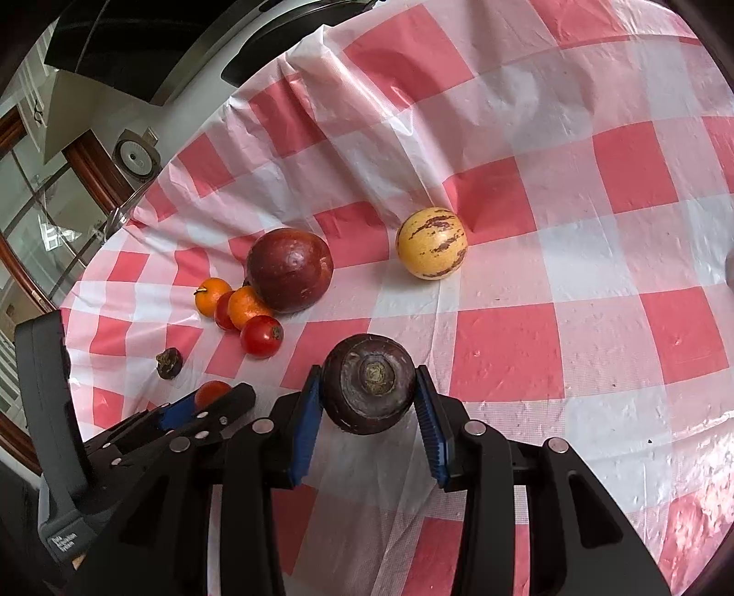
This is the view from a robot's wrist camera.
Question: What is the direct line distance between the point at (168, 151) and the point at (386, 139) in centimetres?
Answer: 117.9

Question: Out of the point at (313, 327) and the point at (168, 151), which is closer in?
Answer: point at (313, 327)

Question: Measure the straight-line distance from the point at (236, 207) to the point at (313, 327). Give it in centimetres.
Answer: 14.1

